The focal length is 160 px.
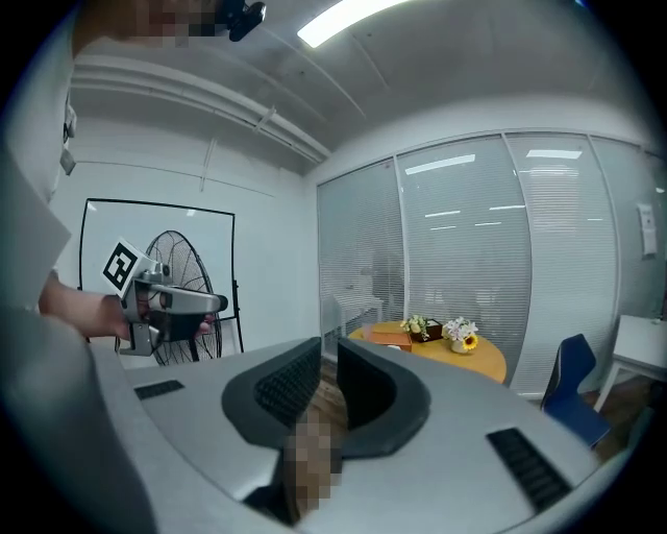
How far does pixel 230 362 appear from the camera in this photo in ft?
0.207

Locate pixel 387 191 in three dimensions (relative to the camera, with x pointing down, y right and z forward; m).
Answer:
(-0.759, 0.577, 1.522)

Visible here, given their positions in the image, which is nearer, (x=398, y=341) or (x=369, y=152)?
(x=398, y=341)

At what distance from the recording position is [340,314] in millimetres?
1917

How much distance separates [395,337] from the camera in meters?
0.898

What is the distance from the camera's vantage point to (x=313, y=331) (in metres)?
2.164

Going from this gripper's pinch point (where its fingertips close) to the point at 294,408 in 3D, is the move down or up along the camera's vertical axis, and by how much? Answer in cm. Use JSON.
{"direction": "down", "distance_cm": 3.2}

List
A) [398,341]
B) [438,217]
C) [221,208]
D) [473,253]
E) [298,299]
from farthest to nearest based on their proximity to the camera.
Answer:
[298,299]
[221,208]
[438,217]
[473,253]
[398,341]

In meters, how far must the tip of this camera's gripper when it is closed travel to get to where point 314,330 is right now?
2.255

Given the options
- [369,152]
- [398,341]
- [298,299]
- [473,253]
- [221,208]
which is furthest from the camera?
[298,299]

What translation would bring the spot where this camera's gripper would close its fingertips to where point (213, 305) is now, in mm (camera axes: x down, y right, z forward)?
(4, -157, 77)

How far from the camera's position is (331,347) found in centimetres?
201.3

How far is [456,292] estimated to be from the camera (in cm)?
114.6

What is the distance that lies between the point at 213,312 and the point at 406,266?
1.521m

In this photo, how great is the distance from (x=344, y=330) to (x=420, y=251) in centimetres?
127.0

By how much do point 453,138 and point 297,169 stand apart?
6.764 feet

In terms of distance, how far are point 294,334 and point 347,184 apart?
2.099 m

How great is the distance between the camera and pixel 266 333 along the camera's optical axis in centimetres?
171.8

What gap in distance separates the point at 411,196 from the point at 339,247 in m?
0.982

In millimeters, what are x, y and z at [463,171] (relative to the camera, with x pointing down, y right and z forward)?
(-832, 1184, 1058)

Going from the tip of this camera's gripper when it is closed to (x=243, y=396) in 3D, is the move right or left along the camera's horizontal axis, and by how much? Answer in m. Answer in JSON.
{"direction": "left", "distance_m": 0.026}

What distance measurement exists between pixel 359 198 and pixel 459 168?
1.079 metres

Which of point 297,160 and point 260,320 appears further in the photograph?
point 297,160

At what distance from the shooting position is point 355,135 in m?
1.712

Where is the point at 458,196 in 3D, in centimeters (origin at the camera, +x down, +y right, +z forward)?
(-59.2, 111.2, 111.3)

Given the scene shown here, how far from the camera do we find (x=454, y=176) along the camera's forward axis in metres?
1.111

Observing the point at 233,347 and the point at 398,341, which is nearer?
the point at 398,341
